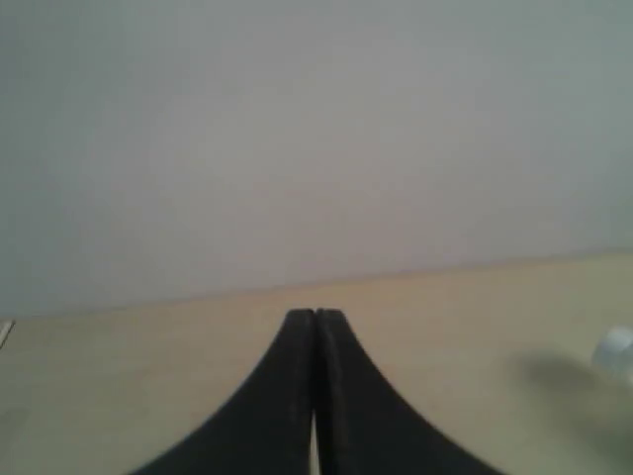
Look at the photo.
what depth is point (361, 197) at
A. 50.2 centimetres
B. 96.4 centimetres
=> A.
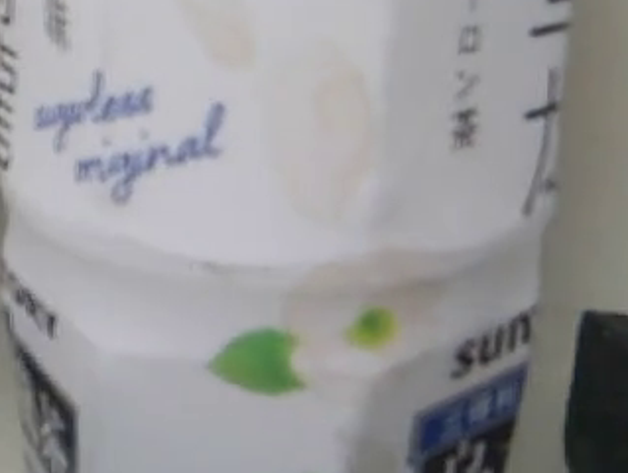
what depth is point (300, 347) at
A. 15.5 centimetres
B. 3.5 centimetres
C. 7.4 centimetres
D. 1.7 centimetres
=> C.
